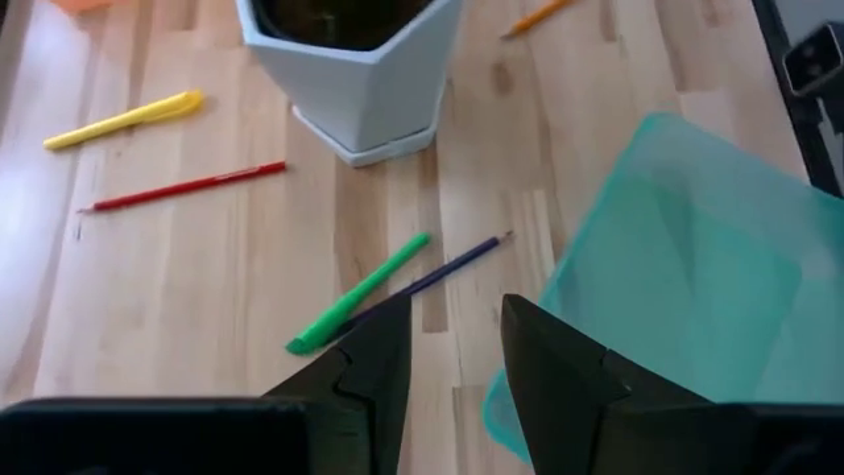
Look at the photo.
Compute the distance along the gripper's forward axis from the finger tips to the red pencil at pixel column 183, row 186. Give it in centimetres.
About 25.2 cm along the axis.

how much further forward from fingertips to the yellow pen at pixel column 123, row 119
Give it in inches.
About 11.3 in along the axis.

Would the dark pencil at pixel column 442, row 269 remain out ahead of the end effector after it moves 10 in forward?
Nope

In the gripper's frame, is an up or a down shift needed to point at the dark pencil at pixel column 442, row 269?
You'd move down.

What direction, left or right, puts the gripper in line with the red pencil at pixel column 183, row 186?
Easy: left.

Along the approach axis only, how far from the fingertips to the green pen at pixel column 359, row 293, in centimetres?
Roughly 19.7 cm.

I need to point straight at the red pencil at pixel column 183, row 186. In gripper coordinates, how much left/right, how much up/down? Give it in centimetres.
You'd move 21.3 cm left and 2.3 cm down.

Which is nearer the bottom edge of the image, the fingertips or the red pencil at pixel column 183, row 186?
The fingertips are nearer the bottom of the image than the red pencil at pixel column 183, row 186.

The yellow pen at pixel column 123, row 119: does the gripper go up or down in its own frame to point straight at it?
Go up.

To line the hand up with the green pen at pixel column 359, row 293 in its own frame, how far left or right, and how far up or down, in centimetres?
It's 6.1 cm left and 9.4 cm down in the gripper's frame.

